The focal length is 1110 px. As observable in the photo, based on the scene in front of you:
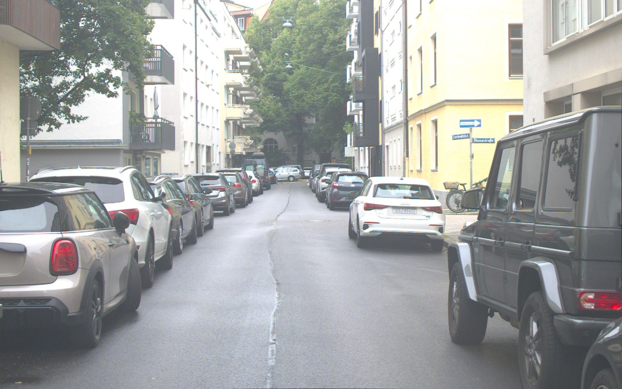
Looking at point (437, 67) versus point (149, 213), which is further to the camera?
point (437, 67)

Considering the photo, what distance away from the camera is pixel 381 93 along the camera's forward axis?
69.6m

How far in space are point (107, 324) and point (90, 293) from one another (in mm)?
572

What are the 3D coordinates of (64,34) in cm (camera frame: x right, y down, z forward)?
(-555, -351, 2523)

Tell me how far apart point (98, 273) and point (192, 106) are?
5553cm

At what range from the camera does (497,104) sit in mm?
40201

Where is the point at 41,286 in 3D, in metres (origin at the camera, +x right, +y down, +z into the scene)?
(-2.22, 0.79, 9.21)

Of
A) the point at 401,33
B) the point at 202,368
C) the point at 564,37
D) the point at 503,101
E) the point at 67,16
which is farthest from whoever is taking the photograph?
the point at 401,33

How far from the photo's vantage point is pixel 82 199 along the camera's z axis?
10.1 m

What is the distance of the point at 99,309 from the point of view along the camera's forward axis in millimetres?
9400

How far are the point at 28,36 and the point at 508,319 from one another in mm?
16352

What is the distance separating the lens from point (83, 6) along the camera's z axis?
2712 centimetres

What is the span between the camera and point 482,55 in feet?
132

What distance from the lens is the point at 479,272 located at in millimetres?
9840

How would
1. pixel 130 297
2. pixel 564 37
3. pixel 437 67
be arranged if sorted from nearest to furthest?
1. pixel 130 297
2. pixel 564 37
3. pixel 437 67

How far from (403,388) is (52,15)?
1772 cm

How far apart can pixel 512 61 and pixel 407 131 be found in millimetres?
18326

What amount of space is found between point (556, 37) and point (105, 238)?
15.6 metres

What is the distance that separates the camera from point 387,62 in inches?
2746

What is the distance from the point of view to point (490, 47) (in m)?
40.2

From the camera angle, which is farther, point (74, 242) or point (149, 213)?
point (149, 213)

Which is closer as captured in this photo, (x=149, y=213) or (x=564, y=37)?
(x=149, y=213)

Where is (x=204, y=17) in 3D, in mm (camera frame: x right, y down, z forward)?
(-6616, -10855, 70345)
